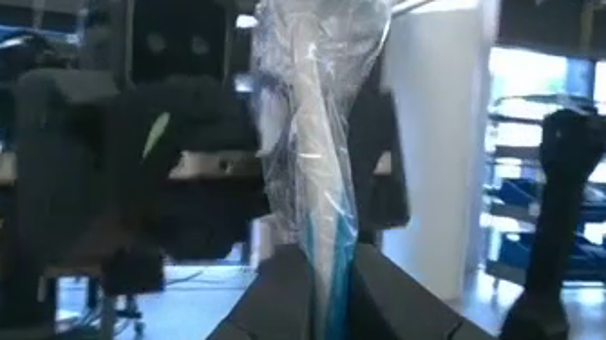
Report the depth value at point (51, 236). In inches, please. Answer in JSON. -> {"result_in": 7.2}
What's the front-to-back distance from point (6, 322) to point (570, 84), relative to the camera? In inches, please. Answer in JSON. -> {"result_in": 190.2}
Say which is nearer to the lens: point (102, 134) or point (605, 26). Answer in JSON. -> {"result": "point (102, 134)"}
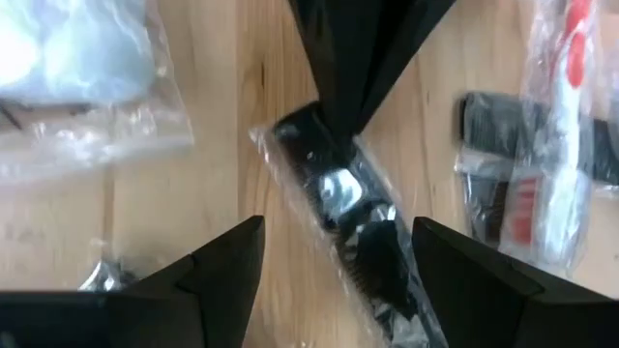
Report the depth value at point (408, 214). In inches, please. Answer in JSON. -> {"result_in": 4.8}
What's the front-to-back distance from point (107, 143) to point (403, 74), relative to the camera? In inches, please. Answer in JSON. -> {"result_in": 0.9}
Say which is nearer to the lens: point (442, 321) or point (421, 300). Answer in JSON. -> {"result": "point (442, 321)"}
